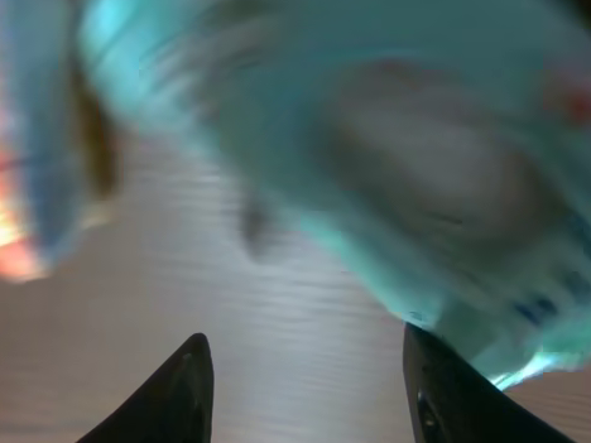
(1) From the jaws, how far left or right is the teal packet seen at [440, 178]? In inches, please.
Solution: Roughly 1.3 in to the right for the teal packet seen at [440, 178].
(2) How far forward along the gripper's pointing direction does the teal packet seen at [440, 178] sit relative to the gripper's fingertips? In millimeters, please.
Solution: Looks like 18 mm.
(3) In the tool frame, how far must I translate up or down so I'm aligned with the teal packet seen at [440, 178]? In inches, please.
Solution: The up/down move of the end effector in its own frame that lines it up with the teal packet seen at [440, 178] is 1.5 in up.
